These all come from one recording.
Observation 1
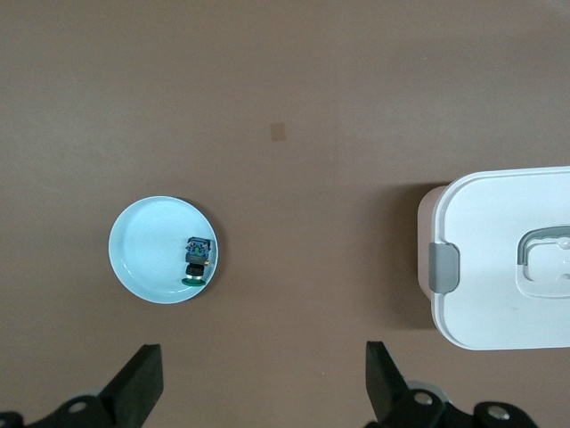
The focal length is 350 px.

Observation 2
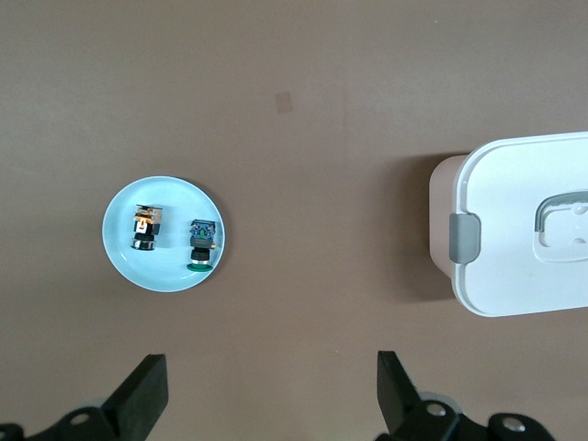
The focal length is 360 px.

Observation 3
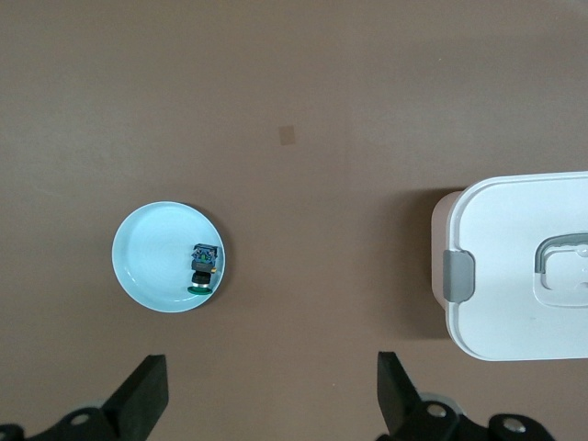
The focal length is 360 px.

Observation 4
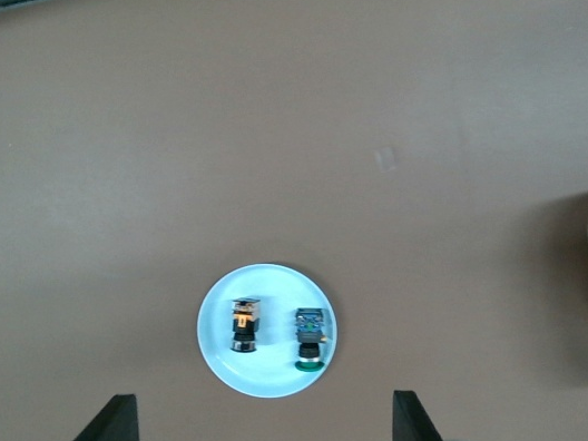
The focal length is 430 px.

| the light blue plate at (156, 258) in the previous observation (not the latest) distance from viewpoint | 59.3cm. |
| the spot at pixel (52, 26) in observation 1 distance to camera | 55.1cm. |
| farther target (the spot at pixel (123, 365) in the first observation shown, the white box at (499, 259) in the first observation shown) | The spot at pixel (123, 365) in the first observation shown. |
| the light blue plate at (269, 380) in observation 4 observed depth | 58.5cm. |
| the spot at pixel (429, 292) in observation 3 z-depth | 59.6cm. |
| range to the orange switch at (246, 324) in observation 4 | 55.1cm. |
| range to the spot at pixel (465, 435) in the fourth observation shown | 57.7cm. |
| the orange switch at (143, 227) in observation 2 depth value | 52.8cm. |
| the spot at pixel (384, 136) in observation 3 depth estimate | 56.4cm. |
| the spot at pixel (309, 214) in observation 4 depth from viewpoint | 56.8cm. |
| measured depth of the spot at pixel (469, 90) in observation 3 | 55.3cm. |
